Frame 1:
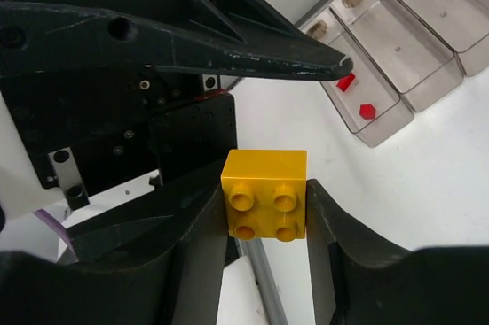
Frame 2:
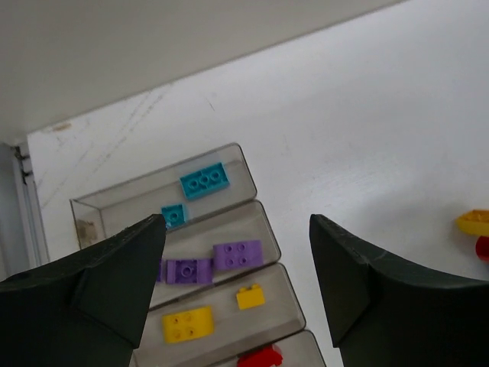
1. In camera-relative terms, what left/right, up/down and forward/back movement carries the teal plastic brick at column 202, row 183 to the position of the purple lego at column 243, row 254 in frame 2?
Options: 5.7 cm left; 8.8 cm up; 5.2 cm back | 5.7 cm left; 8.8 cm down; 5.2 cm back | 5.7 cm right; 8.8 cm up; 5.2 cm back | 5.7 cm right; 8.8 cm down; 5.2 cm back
5.7 cm right; 8.8 cm down; 5.2 cm back
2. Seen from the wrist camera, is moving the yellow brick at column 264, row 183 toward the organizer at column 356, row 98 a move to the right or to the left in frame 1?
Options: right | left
right
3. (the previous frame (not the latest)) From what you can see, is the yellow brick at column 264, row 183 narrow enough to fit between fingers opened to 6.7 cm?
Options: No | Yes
Yes
